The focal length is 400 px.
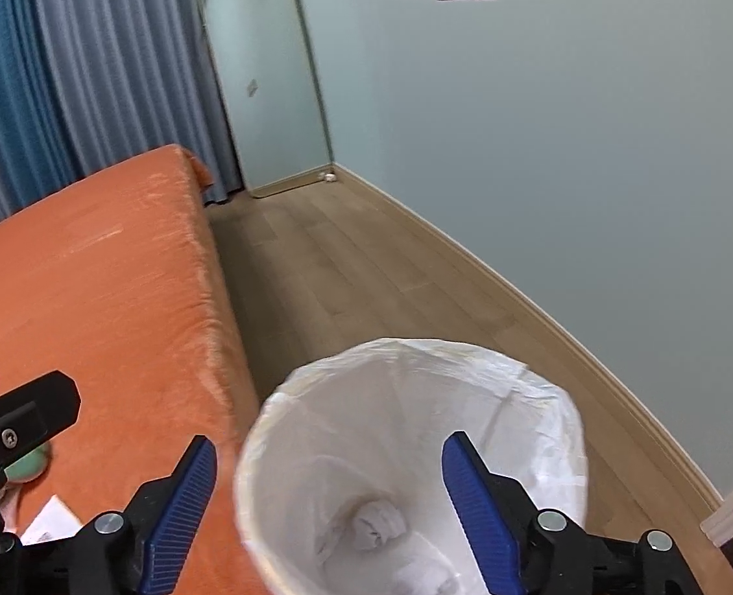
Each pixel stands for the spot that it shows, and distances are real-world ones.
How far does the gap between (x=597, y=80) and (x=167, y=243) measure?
0.901 m

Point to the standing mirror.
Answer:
[261, 74]

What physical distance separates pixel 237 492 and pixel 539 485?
8.39 inches

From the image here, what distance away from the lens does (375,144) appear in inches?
65.51

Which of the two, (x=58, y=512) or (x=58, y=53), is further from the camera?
(x=58, y=53)

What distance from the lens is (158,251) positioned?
2.056 feet

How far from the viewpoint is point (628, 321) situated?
78.4cm

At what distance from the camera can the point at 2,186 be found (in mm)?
1372

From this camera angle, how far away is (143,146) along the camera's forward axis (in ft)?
5.610

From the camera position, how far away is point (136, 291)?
1.724 feet

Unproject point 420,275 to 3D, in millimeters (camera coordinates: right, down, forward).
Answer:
(183, -75, 1356)

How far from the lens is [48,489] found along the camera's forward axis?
0.868ft

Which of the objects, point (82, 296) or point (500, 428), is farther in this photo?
point (82, 296)

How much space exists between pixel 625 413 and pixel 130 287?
1069 mm

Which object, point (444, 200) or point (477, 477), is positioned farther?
point (444, 200)

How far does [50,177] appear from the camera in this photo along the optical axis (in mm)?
1504

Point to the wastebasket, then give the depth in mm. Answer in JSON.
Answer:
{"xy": [554, 418], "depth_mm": 272}

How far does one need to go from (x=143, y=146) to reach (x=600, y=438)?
2.199 meters

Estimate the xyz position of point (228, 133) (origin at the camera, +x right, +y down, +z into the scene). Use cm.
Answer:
(-70.3, -88.3, 190.8)
